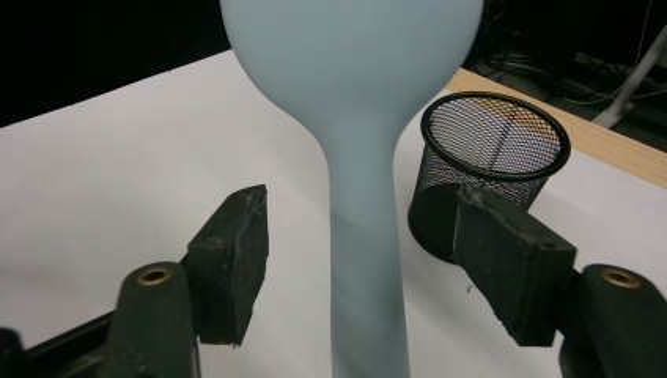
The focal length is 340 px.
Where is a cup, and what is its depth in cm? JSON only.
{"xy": [496, 148], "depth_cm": 26.5}
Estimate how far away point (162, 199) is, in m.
0.31
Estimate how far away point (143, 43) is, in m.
0.76
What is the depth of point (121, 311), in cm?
5.7
